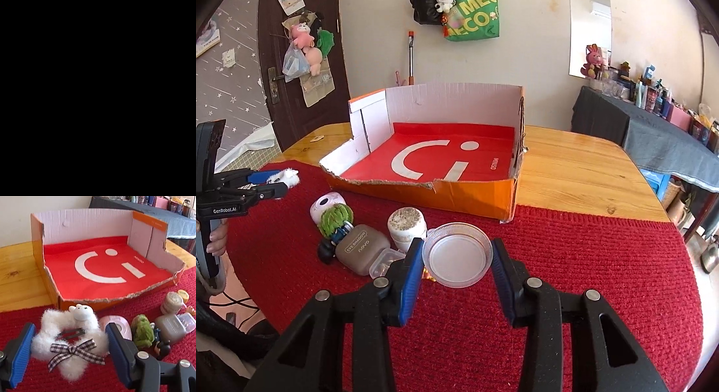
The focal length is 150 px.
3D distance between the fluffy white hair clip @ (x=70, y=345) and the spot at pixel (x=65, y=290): 6.3 in.
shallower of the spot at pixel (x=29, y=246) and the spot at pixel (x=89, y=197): The spot at pixel (x=29, y=246).
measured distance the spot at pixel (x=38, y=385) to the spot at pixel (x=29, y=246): 14.3 in.
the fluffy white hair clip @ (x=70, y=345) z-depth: 4.1 in.
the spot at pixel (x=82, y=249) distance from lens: 14.7 in.
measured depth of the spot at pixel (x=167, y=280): 9.2 in.
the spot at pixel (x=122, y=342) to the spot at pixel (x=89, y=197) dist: 57.9 in.
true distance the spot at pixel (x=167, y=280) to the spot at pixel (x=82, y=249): 9.0 in.
